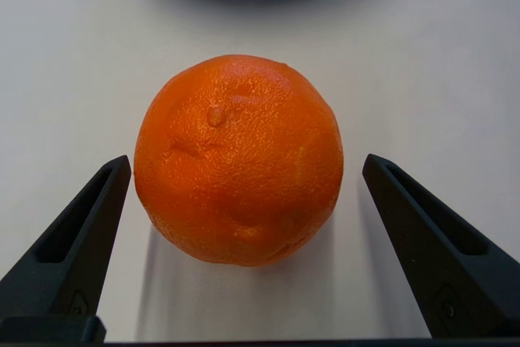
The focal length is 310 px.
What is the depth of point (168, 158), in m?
0.089
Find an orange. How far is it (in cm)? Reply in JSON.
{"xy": [239, 160], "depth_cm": 8.3}
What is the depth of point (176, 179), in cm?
8.7
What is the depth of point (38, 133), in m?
0.183
